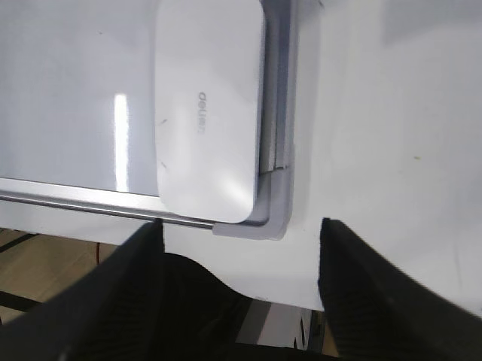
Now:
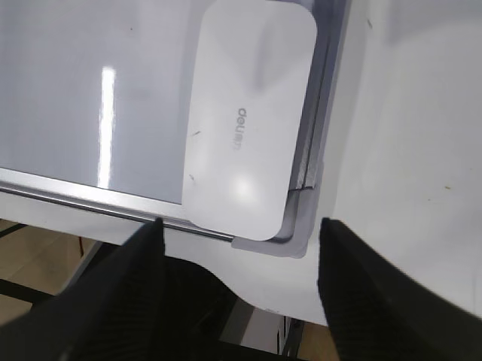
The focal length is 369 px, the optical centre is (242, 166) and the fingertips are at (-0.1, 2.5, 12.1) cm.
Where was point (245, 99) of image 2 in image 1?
[202, 83]
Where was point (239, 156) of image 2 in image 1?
[204, 141]
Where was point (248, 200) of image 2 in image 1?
[219, 184]
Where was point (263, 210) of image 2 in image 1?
[234, 192]
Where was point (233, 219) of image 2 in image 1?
[208, 204]
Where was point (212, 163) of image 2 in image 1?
[181, 150]
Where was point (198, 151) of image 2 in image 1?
[166, 139]
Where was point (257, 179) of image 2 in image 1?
[225, 162]
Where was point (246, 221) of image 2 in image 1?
[219, 204]
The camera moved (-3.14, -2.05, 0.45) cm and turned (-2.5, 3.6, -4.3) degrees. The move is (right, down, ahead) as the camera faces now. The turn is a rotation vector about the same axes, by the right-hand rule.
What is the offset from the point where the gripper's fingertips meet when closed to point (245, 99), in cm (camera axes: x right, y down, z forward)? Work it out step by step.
In image 1: (202, 83)
Lens distortion: small
Corrected for the turn = (202, 83) rotated by (2.5, -3.6, 4.3) degrees = (185, 61)
Shift in x = 185 - 245 = -60 px
Pixels from centre = 185 - 242 = -57 px
Depth = (focal length × move right - pixels from centre × move ahead) / shift = (369 × (-3.14) - (-57) × 0.45) / (-60) = (-1158.66 - (-25.65)) / (-60) = -1133.01 / (-60) = 18.9 cm
Right of the camera = (x - centre x) × depth / focal length = (245 - 242) × 18.9 / 369 = 0.2 cm
Down from the camera = (y - centre y) × depth / focal length = (99 - 166) × 18.9 / 369 = -3.4 cm
Offset = (right, down, depth) - fingertips = (0.2, -3.4, 18.9) - (-0.1, 2.5, 12.1) = (0.3, -5.9, 6.8) cm
Would closing now pinch that exact spot? no
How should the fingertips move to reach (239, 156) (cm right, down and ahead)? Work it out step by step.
In image 1: (204, 141)
Lens distortion: small
Corrected for the turn = (204, 141) rotated by (2.5, -3.6, 4.3) degrees = (183, 121)
Shift in x = 183 - 239 = -56 px
Pixels from centre = 183 - 242 = -59 px
Depth = (focal length × move right - pixels from centre × move ahead) / shift = (369 × (-3.14) - (-59) × 0.45) / (-56) = (-1158.66 - (-26.55)) / (-56) = -1132.11 / (-56) = 20.2 cm
Right of the camera = (x - centre x) × depth / focal length = (239 - 242) × 20.2 / 369 = -0.2 cm
Down from the camera = (y - centre y) × depth / focal length = (156 - 166) × 20.2 / 369 = -0.5 cm
Offset = (right, down, depth) - fingertips = (-0.2, -0.5, 20.2) - (-0.1, 2.5, 12.1) = (-0.1, -3.0, 8.1) cm
Would closing now pinch that exact spot? no
